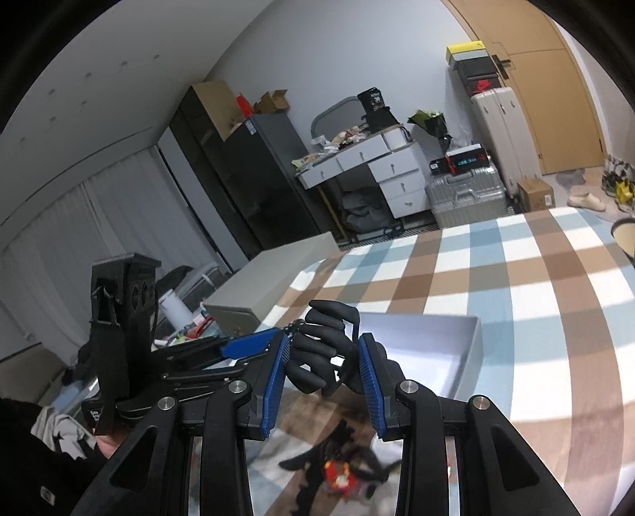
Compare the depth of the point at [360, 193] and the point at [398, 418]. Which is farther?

the point at [360, 193]

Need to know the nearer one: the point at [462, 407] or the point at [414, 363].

the point at [462, 407]

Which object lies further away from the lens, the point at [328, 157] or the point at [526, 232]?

the point at [328, 157]

